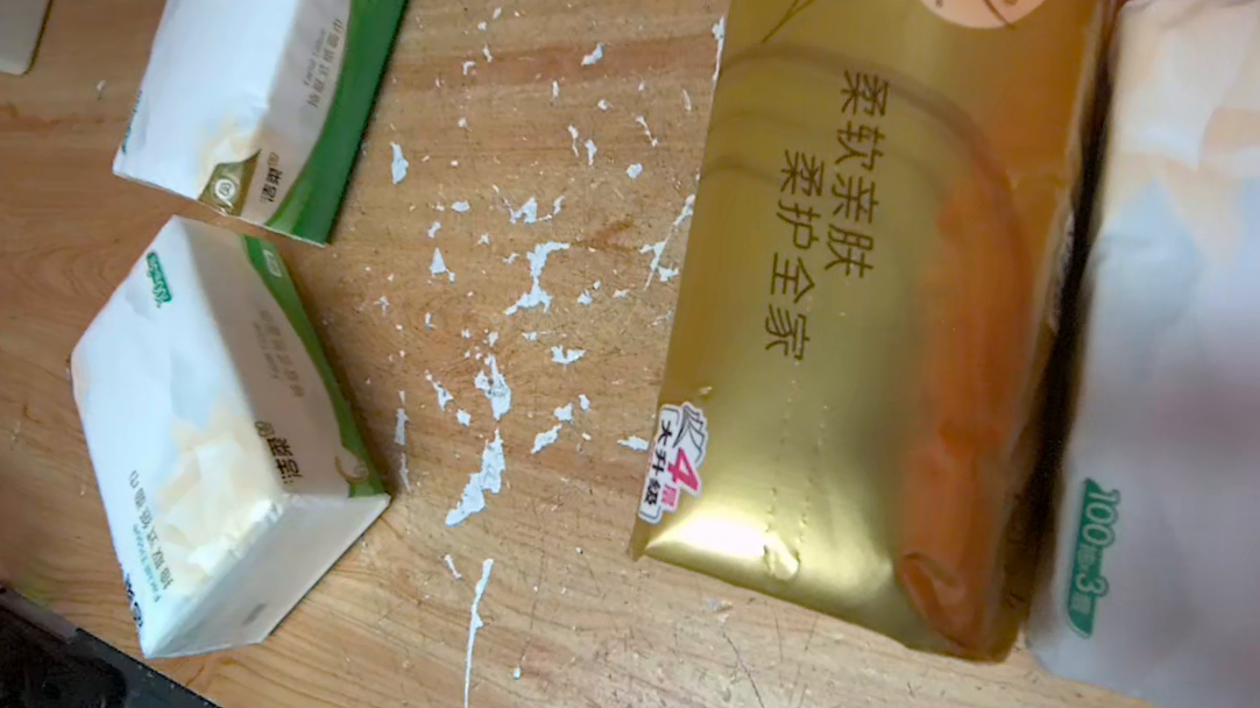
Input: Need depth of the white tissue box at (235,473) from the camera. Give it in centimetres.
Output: 27.3
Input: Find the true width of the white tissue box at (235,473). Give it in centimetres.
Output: 9.9
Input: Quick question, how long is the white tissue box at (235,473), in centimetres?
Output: 15.7
